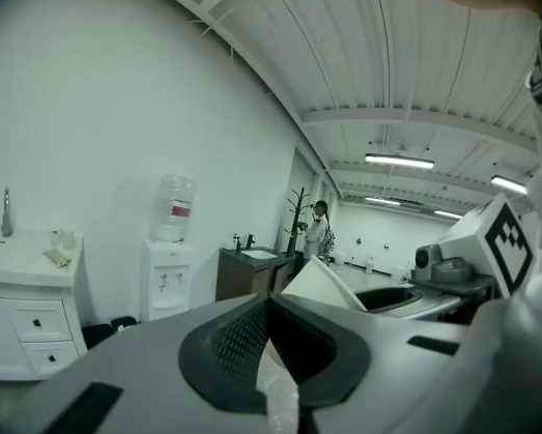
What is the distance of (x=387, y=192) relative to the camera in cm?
397.1

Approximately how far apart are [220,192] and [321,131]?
2065mm

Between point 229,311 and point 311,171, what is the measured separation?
358.0cm

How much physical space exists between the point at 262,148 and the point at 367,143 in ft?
6.26

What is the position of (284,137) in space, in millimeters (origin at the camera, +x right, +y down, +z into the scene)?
(193, -1130, 2079)

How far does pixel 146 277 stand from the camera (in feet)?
2.57

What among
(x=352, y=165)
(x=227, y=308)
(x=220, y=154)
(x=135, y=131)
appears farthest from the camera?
(x=352, y=165)

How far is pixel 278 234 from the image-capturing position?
2.44m

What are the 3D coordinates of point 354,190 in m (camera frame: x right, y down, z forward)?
(2.502, -0.815, 4.339)

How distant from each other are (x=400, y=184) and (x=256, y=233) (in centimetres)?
403.5

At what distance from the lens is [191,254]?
954 mm

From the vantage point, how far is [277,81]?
1.46 m

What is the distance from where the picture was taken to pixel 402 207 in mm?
4114

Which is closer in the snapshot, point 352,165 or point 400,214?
point 352,165

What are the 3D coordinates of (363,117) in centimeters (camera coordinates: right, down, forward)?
(113.2, -122.8, 159.0)

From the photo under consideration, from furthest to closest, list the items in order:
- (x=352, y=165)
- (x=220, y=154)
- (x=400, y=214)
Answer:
(x=400, y=214) > (x=352, y=165) > (x=220, y=154)

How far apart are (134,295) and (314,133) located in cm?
309.5

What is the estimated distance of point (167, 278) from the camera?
33.47 inches

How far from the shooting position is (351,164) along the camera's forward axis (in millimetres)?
3240

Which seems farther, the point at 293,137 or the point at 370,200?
the point at 370,200

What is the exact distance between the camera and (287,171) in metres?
2.31

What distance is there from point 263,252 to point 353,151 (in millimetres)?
2568

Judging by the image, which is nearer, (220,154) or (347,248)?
(220,154)
